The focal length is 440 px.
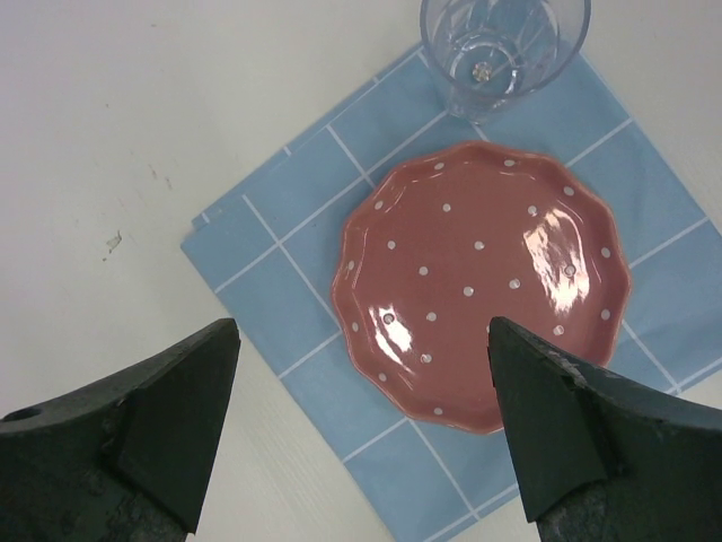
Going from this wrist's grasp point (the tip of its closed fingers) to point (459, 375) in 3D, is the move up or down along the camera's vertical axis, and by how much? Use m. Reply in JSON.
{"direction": "down", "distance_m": 0.056}

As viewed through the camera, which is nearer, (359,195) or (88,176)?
(359,195)

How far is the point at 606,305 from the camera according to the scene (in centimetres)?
29.3

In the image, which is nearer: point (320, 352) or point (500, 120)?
point (500, 120)

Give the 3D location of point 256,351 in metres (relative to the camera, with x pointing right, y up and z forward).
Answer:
(-0.086, -0.063, 0.342)

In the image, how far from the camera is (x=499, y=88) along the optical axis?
0.30 meters

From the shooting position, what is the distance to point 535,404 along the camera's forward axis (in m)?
0.11

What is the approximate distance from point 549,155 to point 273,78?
0.673 ft

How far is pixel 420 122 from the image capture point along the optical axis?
1.029ft

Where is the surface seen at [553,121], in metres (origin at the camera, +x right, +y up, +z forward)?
(0.128, 0.102, 0.301)

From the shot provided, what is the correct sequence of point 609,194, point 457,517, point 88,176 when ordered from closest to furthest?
point 609,194 → point 457,517 → point 88,176

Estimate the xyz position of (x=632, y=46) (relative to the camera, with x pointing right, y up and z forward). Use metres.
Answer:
(0.178, 0.150, 0.293)

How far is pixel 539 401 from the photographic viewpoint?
0.10 m

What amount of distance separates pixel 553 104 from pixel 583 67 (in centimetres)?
2.9

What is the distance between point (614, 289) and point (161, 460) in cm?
28.6

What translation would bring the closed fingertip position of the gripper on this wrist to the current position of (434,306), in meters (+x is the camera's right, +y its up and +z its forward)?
(0.050, -0.007, 0.163)

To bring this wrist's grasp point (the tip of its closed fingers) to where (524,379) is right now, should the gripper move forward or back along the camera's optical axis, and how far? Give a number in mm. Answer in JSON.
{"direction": "back", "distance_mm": 34}

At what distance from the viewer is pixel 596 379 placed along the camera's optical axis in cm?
9.1

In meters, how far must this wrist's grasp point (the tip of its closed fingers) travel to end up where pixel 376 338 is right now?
0.17

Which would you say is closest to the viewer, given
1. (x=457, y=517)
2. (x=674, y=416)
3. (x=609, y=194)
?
(x=674, y=416)

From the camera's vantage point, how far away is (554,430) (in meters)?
0.10

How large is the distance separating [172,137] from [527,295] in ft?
0.96

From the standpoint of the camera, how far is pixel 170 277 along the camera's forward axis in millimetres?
347

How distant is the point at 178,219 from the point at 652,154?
1.131 ft

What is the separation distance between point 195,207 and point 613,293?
307mm

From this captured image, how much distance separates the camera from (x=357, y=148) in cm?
32.1

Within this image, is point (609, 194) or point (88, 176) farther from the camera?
point (88, 176)
